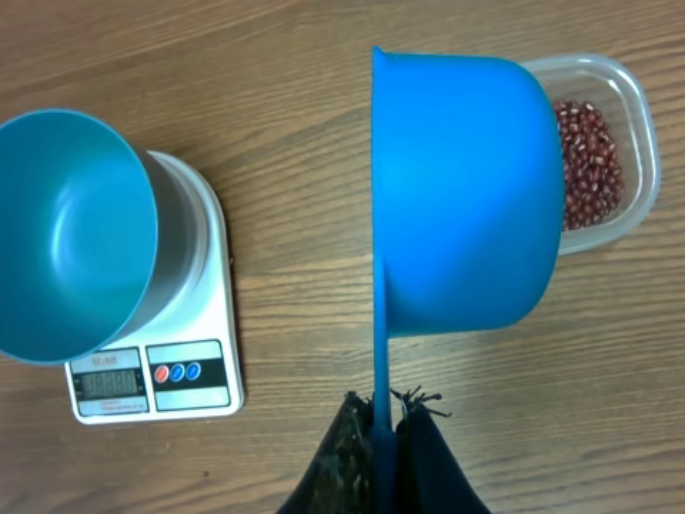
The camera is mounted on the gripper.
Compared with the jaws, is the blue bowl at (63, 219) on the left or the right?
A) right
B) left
B
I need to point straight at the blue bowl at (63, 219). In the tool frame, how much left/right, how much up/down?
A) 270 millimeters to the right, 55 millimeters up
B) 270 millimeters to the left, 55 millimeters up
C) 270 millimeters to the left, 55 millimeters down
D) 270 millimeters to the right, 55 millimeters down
C
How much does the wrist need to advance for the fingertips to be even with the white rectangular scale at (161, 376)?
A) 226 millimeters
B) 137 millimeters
A
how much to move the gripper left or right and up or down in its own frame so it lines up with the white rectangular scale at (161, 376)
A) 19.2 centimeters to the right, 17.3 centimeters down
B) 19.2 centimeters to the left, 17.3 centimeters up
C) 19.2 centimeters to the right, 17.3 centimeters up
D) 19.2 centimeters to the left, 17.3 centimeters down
D
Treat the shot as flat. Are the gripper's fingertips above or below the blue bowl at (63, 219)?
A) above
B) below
B
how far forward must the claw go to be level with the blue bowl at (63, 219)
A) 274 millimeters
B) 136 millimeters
A
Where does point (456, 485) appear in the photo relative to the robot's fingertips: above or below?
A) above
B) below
B
